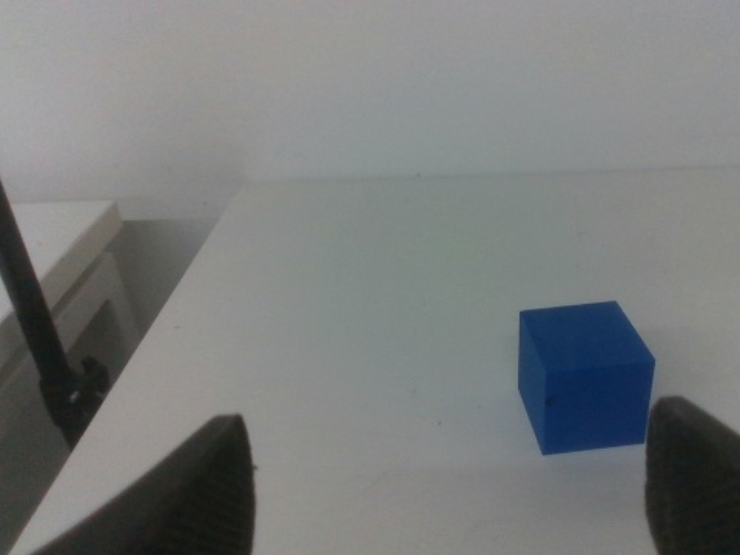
In the photo, the dark slanted rod is found to the left of the gripper.
To bring the tool in line with the blue cube, nudge it right.
The range from the camera to the dark slanted rod is 17.2in.
